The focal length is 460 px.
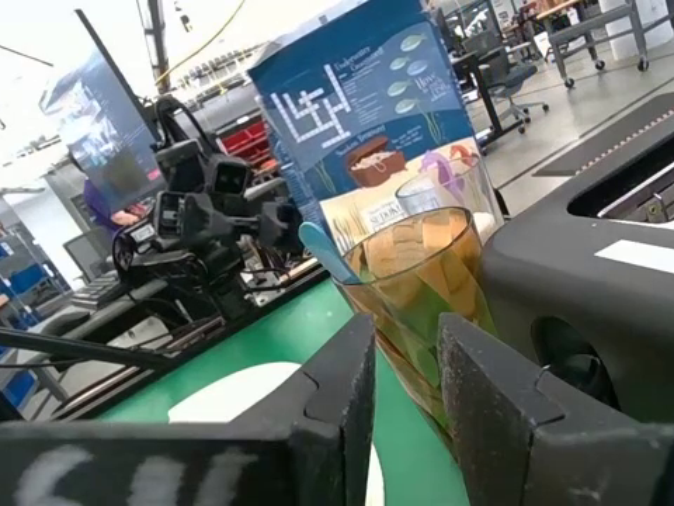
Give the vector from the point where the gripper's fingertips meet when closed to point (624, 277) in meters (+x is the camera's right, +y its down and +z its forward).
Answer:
(0.067, -0.012, 0.017)

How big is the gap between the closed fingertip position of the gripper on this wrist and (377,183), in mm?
449

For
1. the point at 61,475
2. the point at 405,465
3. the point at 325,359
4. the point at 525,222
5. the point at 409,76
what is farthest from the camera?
the point at 409,76

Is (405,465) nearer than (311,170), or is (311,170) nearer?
(405,465)

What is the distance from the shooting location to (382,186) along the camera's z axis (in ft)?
1.79

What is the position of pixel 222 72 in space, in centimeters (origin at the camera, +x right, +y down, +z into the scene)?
(-103.5, -164.1, 416.6)

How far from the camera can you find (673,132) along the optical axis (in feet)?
0.70

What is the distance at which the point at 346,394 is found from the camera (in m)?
0.07

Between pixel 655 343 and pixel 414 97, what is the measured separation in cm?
44.0

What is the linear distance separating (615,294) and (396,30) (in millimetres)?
440

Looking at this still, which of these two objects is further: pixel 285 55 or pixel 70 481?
pixel 285 55

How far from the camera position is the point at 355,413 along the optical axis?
7.1 cm

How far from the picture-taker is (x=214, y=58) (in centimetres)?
413.6

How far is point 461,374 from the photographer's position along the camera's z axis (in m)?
0.09

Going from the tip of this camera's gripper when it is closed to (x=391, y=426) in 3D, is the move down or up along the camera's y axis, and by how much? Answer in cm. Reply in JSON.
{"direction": "down", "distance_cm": 13.2}

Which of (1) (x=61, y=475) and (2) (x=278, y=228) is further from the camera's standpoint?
(2) (x=278, y=228)

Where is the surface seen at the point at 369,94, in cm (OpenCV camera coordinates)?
(3.8, -17.8, 50.9)

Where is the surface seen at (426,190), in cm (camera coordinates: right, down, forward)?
(10.2, -7.1, 51.0)

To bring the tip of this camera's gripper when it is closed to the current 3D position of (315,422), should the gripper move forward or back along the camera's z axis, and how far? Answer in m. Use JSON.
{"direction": "back", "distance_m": 0.051}

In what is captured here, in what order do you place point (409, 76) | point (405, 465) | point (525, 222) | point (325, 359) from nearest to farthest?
1. point (325, 359)
2. point (525, 222)
3. point (405, 465)
4. point (409, 76)

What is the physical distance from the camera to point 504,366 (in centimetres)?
7.4

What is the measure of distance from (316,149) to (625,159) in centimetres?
37.8

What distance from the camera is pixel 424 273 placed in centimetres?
17.5

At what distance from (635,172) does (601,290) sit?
10.8 centimetres

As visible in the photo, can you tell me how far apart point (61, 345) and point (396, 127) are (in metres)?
0.61

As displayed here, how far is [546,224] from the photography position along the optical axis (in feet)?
0.57

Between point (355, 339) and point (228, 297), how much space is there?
27.23 inches
